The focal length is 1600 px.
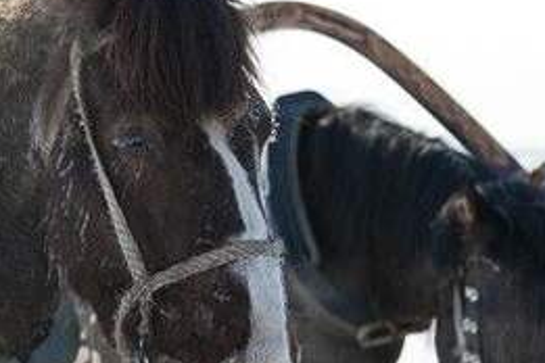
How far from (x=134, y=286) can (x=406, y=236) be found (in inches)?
134

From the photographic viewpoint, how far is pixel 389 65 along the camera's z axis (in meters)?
5.87

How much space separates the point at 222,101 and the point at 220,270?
0.28 meters

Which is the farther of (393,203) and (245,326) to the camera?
(393,203)

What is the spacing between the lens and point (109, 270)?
254 centimetres

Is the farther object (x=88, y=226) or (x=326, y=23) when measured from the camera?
(x=326, y=23)

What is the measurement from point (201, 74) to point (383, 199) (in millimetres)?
3412

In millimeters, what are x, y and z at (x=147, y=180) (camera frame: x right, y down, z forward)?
(-196, -2, 2494)

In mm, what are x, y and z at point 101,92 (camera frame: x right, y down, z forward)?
(-274, -143, 2558)

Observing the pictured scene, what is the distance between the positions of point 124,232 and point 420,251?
338 cm

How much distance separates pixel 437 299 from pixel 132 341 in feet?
10.6

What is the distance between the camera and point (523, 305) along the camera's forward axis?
5.18 metres

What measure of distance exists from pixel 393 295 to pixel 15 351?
322 centimetres

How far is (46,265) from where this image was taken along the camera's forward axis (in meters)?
2.78

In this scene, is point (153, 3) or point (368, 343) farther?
point (368, 343)

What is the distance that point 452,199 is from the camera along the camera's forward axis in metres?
5.54

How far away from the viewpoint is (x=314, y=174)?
604cm

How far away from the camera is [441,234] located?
217 inches

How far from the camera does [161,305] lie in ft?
8.08

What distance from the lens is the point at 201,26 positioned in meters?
2.56

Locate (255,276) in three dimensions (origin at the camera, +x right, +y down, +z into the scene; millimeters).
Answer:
(-25, 144, 2423)
